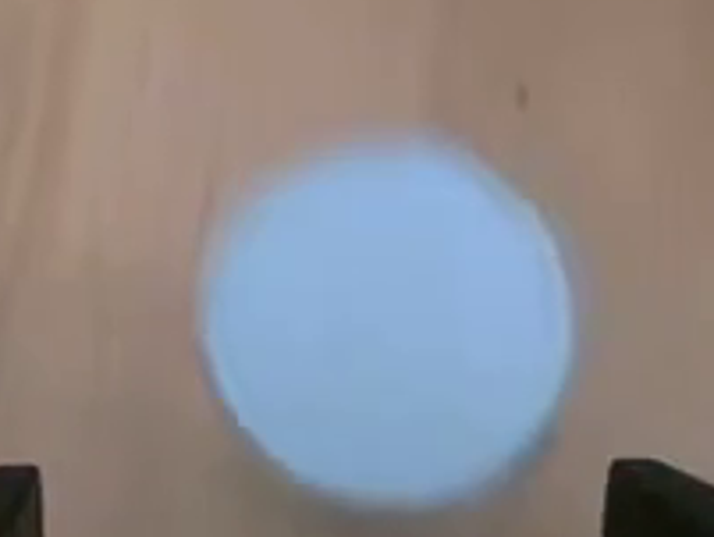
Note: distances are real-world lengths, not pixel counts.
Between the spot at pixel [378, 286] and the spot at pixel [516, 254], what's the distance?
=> ~0.010 metres.
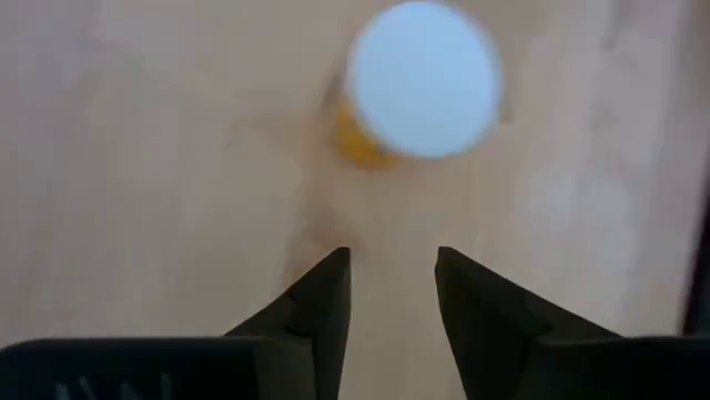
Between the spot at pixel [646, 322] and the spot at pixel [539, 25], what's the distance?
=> ~0.183 metres.
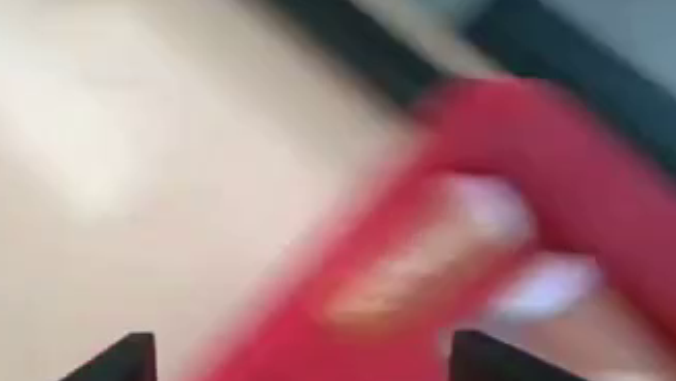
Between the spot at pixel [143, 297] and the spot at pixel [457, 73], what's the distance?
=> ~0.132 metres.
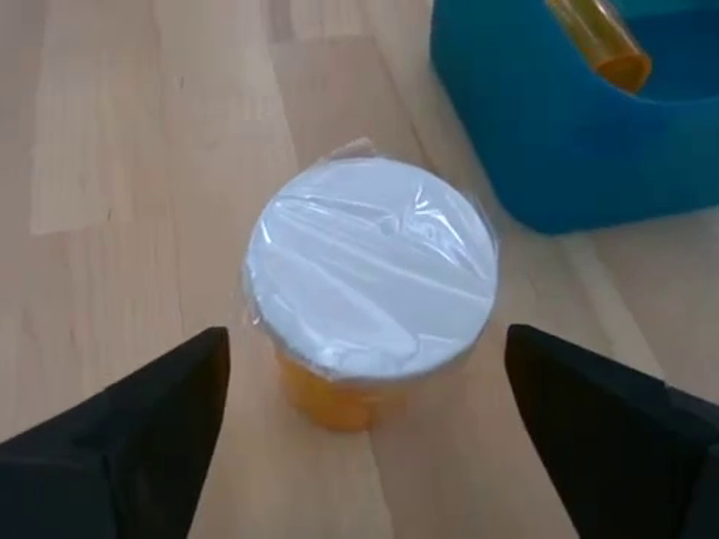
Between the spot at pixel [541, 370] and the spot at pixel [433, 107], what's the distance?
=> ~0.136 metres.
